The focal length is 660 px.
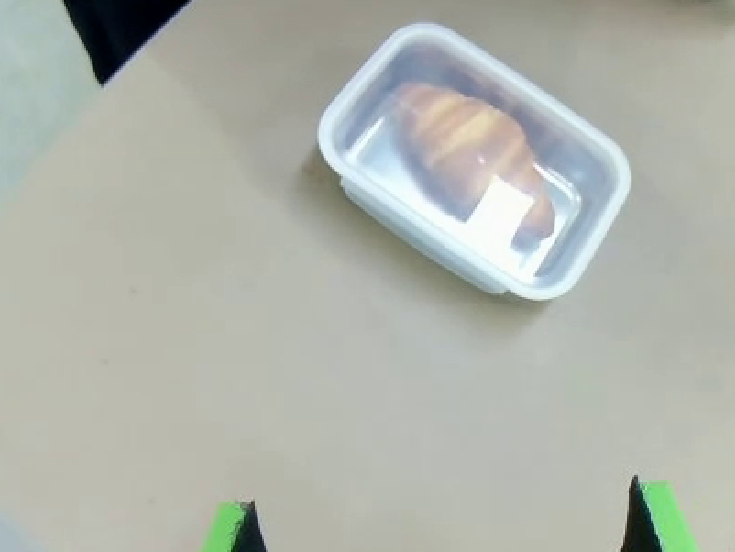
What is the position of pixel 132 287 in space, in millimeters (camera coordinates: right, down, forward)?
(-161, 6, 439)

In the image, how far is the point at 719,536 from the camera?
425 mm

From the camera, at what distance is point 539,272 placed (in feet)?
1.51

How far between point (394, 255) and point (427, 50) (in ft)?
0.48

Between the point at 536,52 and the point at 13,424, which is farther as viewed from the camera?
the point at 536,52

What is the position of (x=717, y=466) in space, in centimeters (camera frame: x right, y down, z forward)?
(26.2, 14.2, 43.9)

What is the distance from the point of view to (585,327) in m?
0.46

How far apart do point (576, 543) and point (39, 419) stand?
37.8cm

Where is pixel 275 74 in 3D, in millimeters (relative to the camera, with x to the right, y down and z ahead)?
(-71, -152, 488)

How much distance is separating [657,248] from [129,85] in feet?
1.39

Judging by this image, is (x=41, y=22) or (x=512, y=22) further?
(x=41, y=22)

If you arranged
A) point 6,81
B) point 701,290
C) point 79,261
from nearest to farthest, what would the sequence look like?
point 79,261, point 701,290, point 6,81

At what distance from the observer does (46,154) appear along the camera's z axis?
0.46 metres

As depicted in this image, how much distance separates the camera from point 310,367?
435 mm

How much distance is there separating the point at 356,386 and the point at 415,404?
0.04m

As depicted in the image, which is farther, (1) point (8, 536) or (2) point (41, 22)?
(2) point (41, 22)

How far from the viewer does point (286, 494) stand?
1.354 feet

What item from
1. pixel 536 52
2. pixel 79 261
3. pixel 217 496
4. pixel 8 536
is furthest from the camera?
pixel 8 536

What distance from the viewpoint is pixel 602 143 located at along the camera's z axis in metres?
0.43

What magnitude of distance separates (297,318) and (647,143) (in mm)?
310

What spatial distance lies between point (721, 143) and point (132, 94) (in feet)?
1.58

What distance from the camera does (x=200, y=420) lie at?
16.54 inches

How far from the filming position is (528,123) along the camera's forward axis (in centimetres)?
45.8
